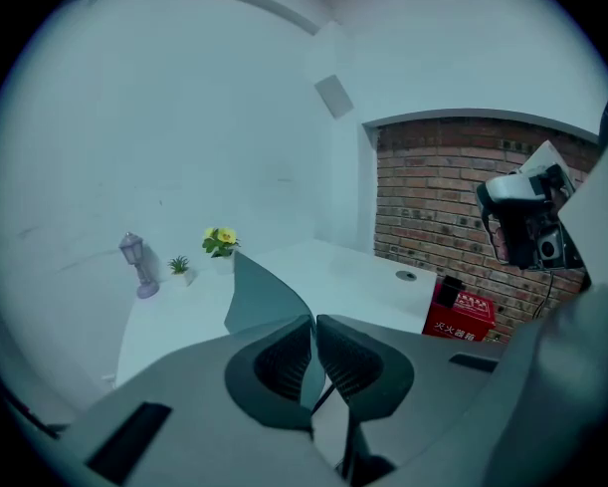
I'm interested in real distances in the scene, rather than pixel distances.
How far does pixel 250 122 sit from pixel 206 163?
0.228 meters

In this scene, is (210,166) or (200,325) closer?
(200,325)

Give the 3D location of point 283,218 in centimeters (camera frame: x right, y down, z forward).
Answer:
(-9.2, -10.9, 65.1)

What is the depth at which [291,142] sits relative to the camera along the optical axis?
0.589 meters

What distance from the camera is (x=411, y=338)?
58 millimetres

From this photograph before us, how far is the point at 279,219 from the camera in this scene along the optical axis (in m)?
0.641

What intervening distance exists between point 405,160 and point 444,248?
20.47 inches

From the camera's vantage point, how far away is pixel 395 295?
325 mm

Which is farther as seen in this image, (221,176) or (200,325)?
(221,176)

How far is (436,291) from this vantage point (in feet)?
1.944

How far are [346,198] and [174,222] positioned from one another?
30.63 inches

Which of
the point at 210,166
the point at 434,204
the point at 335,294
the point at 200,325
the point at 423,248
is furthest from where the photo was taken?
the point at 423,248

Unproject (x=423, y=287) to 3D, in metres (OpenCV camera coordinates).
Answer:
(0.328, 0.122, 0.338)

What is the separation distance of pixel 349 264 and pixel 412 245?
0.530 metres

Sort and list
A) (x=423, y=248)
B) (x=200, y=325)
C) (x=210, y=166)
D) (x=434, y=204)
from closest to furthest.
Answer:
(x=200, y=325), (x=210, y=166), (x=434, y=204), (x=423, y=248)

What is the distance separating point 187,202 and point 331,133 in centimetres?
78.2

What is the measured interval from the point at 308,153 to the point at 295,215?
310mm

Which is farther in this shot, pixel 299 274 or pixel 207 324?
pixel 299 274

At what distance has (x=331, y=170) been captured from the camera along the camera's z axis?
30.88 inches

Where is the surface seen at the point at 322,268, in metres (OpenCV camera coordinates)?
(0.061, 0.081, 0.482)

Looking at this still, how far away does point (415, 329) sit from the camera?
8.69 inches

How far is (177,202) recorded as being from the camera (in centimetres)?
38.4

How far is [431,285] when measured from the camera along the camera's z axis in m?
0.340
